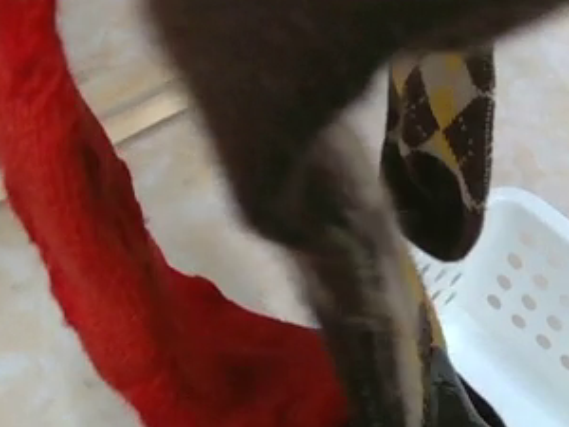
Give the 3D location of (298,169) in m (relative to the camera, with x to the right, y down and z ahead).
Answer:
(0.002, -0.004, 0.077)

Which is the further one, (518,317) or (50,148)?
(518,317)

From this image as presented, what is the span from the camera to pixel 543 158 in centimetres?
46.9

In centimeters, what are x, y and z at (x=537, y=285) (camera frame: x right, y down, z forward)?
(11.2, 3.2, 34.9)

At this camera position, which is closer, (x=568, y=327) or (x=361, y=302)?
(x=361, y=302)

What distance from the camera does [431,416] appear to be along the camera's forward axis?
0.103 metres

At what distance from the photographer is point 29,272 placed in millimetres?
403

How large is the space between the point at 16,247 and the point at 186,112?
0.393 feet

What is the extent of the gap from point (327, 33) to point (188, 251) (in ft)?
1.154

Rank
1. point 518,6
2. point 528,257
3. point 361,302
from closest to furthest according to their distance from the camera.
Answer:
1. point 518,6
2. point 361,302
3. point 528,257

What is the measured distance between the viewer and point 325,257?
0.083 meters

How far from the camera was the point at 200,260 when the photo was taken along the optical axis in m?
0.412

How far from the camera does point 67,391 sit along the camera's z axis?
366 millimetres

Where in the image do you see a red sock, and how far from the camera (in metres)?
(63, 185), 0.106 metres

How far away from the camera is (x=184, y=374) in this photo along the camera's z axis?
11.5cm

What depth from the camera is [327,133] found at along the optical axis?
7.5 centimetres

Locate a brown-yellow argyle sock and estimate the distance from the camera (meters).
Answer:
(385, 14), 0.066 meters

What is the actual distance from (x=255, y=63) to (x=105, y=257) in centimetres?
4.6

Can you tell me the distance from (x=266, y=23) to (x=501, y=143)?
0.427 m
